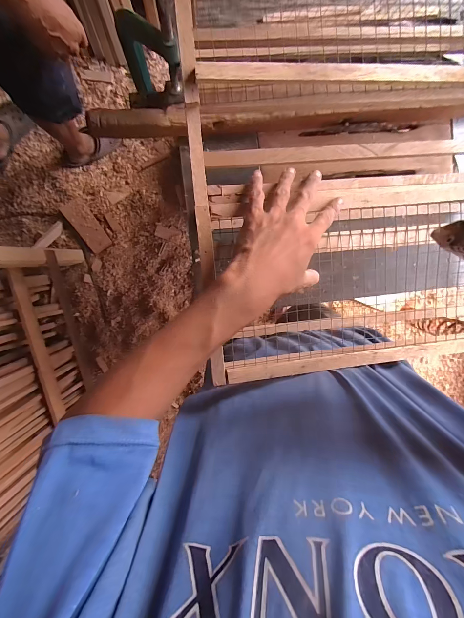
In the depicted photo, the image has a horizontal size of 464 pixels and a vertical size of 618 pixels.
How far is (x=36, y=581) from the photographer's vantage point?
173mm

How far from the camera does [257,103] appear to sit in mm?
326

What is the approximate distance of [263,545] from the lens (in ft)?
0.577

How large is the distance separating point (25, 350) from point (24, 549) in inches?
47.45

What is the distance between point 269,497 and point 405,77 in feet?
1.475

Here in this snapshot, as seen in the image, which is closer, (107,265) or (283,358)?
(283,358)

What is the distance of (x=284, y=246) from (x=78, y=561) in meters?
0.281

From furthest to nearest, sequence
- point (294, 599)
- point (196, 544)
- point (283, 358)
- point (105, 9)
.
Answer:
point (105, 9)
point (283, 358)
point (196, 544)
point (294, 599)

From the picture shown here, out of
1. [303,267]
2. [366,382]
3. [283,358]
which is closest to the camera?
[303,267]

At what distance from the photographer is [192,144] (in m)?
0.325

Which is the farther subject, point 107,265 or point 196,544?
point 107,265

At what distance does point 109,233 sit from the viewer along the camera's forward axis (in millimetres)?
1256

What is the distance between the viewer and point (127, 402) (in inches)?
9.47

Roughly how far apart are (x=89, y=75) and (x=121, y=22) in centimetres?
103.2

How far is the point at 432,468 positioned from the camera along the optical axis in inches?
8.42

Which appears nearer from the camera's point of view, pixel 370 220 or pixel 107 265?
pixel 370 220

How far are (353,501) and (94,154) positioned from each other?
1.483 meters

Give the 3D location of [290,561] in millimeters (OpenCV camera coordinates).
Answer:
(34, 145, 165)

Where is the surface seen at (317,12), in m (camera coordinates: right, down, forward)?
(0.184, -0.641, 0.619)

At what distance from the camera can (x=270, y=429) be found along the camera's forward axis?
29.1cm

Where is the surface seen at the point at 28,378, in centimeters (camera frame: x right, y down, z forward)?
(-76.1, 25.8, 106.8)

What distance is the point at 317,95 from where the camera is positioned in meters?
0.330

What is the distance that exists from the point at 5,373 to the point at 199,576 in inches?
47.29
